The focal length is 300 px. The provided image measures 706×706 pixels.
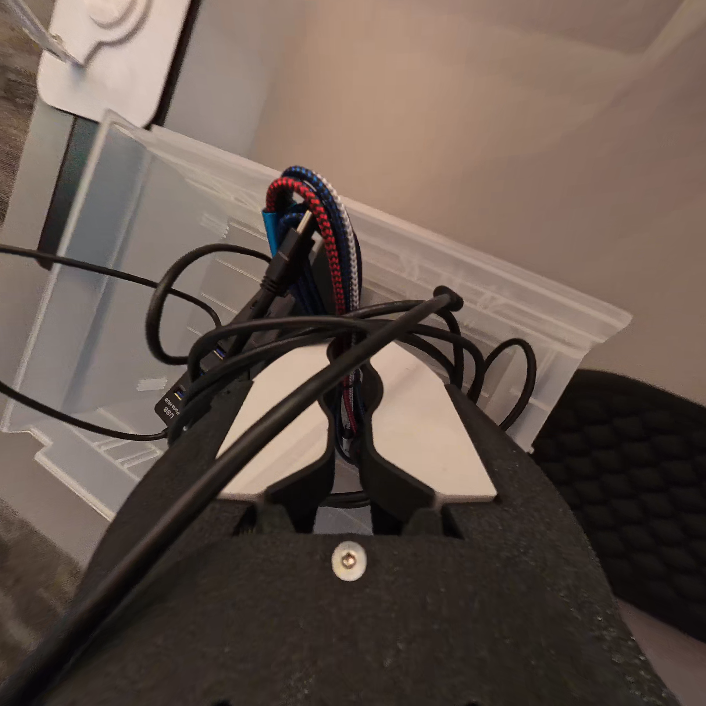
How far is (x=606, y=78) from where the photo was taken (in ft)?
0.638

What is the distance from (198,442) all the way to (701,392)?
28.0 cm

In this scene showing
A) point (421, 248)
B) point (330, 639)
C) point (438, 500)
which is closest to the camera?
point (330, 639)

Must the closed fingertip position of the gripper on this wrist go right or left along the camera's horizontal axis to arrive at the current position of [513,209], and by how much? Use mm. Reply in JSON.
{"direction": "right", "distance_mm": 115}

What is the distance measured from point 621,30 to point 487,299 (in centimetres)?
21.3

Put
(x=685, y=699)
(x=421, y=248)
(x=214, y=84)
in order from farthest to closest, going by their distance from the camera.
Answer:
(x=214, y=84) > (x=685, y=699) > (x=421, y=248)

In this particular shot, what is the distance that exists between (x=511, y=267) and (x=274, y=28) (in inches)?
12.01

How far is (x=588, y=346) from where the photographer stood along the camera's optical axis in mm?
141

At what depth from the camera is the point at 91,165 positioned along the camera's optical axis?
17.5 centimetres

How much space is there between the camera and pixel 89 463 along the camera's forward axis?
0.640 feet

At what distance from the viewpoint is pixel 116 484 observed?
190 mm

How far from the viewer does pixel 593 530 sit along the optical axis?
18.5 centimetres

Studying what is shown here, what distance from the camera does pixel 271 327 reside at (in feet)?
0.349

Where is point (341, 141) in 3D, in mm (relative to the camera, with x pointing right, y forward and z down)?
(-9, 240, -172)

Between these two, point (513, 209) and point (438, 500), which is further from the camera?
point (513, 209)

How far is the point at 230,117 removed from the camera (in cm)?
26.5

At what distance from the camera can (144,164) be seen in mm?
193

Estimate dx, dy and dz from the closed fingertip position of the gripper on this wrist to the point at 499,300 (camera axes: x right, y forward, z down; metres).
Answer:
(0.074, 0.002, -0.018)

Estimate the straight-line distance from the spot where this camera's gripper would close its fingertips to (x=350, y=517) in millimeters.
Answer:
160

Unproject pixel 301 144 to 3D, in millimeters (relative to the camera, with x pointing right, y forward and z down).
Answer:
(-43, 249, -175)

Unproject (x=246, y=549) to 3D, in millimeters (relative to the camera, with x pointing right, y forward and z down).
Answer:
(-18, 50, 33)

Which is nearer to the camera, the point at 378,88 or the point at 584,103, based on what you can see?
the point at 584,103

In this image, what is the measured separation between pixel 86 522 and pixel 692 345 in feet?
1.786

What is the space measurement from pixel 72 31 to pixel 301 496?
1.656 feet

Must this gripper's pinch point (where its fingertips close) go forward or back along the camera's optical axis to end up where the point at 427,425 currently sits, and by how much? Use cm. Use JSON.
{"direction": "back", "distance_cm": 6.4}

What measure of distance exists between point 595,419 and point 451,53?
0.275m
